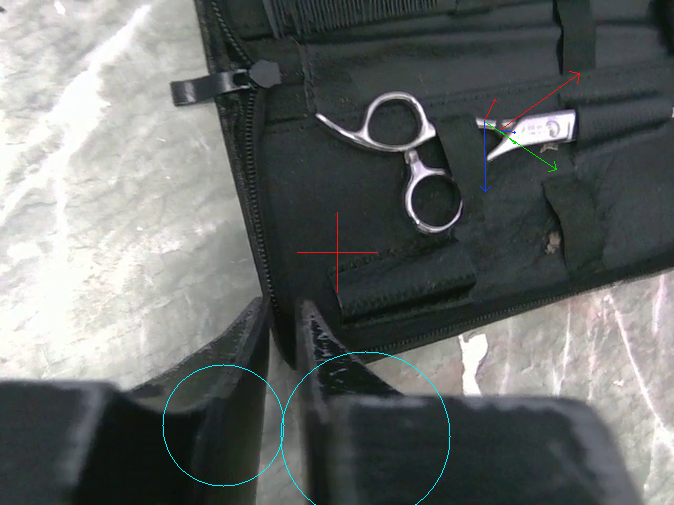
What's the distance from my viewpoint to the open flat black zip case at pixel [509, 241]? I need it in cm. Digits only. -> 19.0
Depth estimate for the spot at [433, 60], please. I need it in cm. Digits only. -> 18.3
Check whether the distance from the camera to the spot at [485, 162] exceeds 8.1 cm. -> Yes.
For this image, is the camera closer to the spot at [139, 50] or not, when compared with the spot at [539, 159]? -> Yes.
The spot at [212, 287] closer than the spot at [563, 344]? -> Yes.
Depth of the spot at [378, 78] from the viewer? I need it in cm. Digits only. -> 17.6
